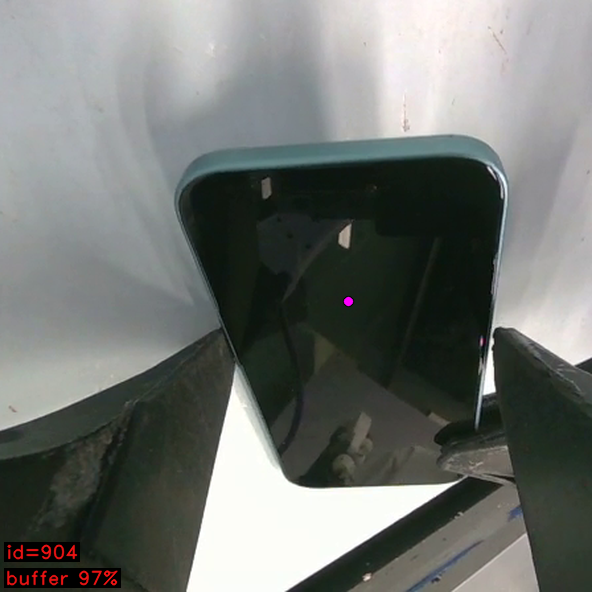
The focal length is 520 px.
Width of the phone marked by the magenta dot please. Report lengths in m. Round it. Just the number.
0.07

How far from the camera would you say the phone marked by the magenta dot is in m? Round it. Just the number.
0.13

